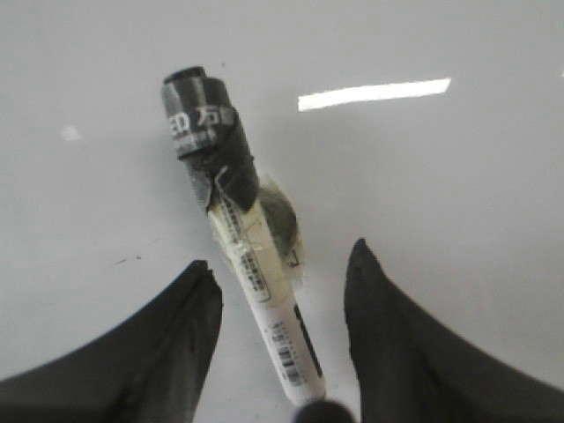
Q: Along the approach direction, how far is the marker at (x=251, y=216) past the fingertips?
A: 2.3 cm.
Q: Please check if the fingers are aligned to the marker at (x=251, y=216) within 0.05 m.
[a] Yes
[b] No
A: a
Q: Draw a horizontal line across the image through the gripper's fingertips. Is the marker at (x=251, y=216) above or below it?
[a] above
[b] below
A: a
